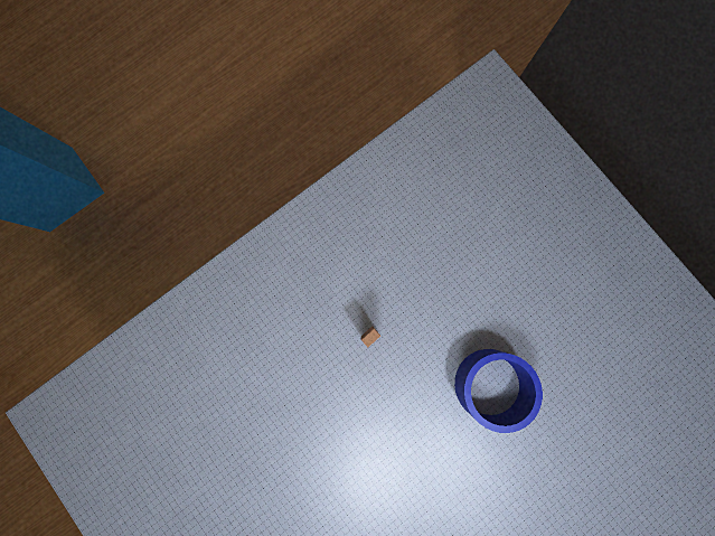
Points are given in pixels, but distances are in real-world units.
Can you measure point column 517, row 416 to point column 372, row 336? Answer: 20 cm
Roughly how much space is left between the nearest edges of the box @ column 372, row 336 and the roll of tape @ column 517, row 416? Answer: 11 cm
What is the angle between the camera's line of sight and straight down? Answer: 6°
